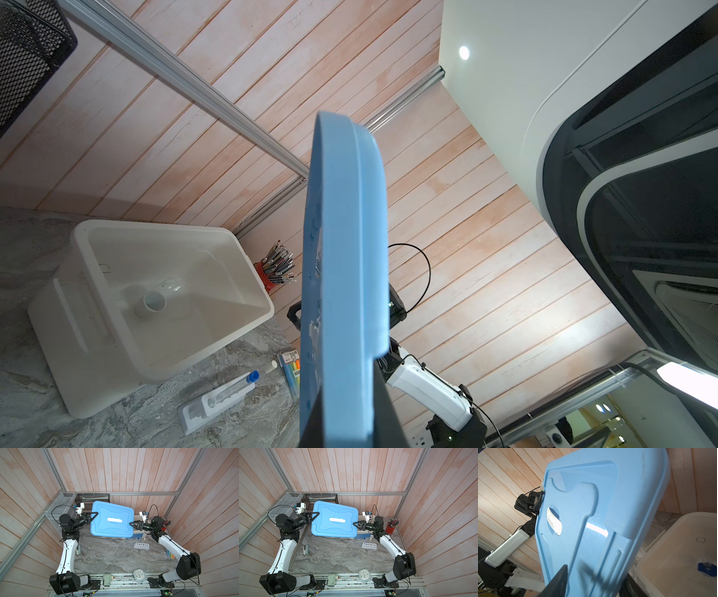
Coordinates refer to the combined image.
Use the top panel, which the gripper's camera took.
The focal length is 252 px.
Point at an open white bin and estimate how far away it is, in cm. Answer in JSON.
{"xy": [96, 349], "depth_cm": 30.1}
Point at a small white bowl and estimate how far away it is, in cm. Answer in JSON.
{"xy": [151, 305], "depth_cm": 51.6}
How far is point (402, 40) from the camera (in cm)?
69.0
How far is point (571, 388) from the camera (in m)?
0.77
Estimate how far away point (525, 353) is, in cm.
80.9
